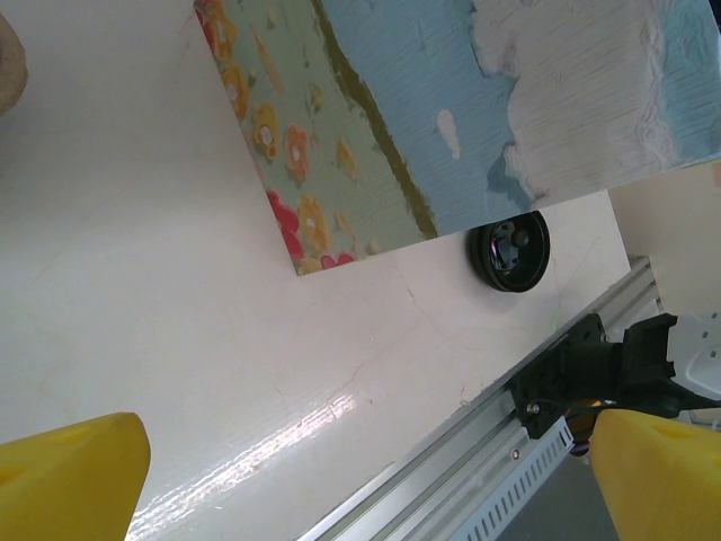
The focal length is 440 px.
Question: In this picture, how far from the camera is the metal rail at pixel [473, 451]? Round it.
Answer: Estimated at 41 cm.

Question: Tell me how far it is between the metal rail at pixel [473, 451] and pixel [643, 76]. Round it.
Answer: I get 36 cm.

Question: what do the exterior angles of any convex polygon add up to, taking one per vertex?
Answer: They always add up to 360 degrees.

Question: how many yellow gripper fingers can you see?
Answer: two

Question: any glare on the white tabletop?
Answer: Yes, there's a bright streak of reflected light near the bottom, left of the metal rail.

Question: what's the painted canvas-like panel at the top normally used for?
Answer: It's normally hung up or displayed as decoration.

